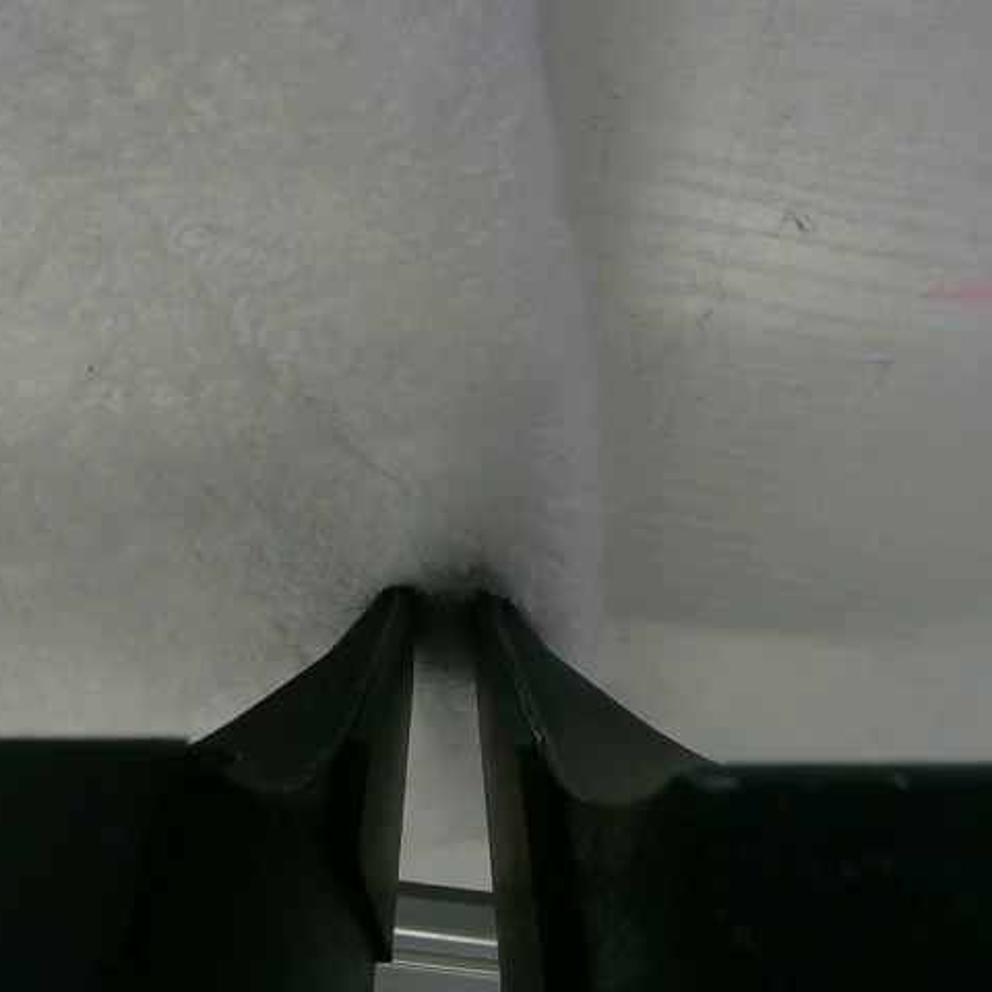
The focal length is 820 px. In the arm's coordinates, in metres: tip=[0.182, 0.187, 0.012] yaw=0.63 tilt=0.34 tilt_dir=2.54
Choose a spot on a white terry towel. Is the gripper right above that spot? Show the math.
White terry towel: pixel (176, 311)
Spot straight below the gripper: (443, 592)
Error right in the picture ≈ -0.041 m
Error up in the picture ≈ 0.054 m
Picture right, in the arm's axes = (cos(yaw), sin(yaw)) = (cos(0.63), sin(0.63)) = (0.808, 0.589)
Picture up, in the arm's axes = (-sin(yaw), cos(yaw)) = (-0.589, 0.808)
Move = error right × picture right + error up × picture up = -0.041 × (0.808, 0.589) + 0.054 × (-0.589, 0.808) = (-0.065, 0.019) m
Target = tip + move = (0.182, 0.187) + (-0.065, 0.019) = (0.117, 0.206) m
Length of the move = √((-0.065)² + 0.019²) = 0.068 m
Lined up (within 0.02 m)? 0.068 ≥ 0.02, so no
